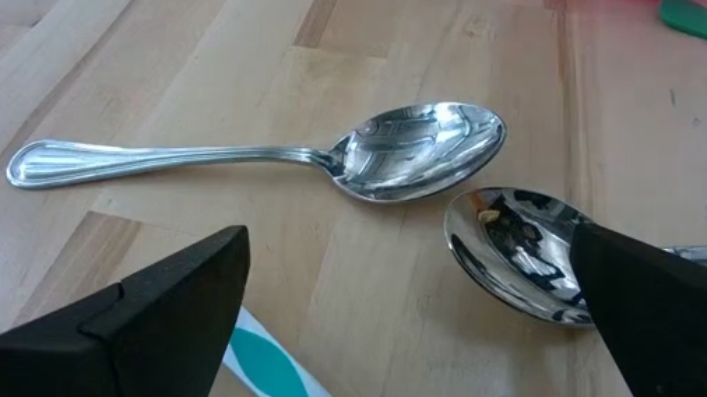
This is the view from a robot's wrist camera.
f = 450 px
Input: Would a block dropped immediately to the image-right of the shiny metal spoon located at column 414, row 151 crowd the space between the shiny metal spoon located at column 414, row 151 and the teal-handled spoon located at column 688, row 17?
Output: Yes
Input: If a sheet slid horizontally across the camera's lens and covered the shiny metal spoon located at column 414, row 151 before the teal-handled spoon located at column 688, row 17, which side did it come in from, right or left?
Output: Left
